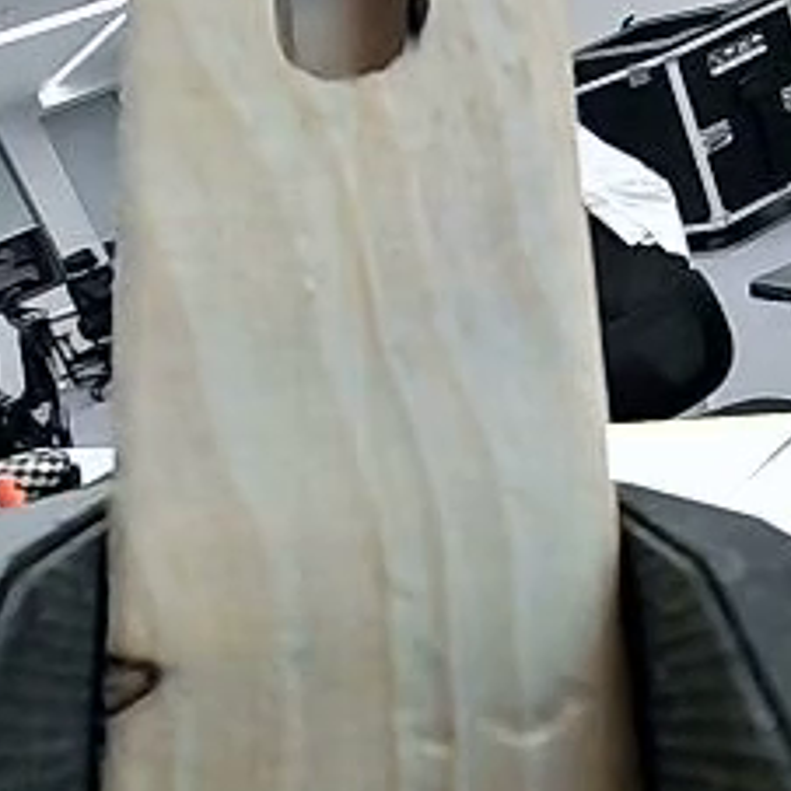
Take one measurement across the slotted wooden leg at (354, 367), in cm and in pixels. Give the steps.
Actual span ≈ 3.9 cm
Edges: (120, 367), (600, 367)
Apparent span = 600 - 120 = 480 px
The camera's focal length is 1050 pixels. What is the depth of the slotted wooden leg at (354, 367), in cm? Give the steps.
Depth = focal length * actual span / apparent span = 1050 * 3.9 / 480 = 8.5 cm
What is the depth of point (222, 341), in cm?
8.4
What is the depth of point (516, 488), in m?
0.082
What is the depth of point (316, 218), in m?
0.087
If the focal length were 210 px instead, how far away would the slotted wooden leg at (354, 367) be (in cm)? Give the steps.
Depth = focal length * actual span / apparent span = 210 * 3.9 / 480 = 1.7 cm
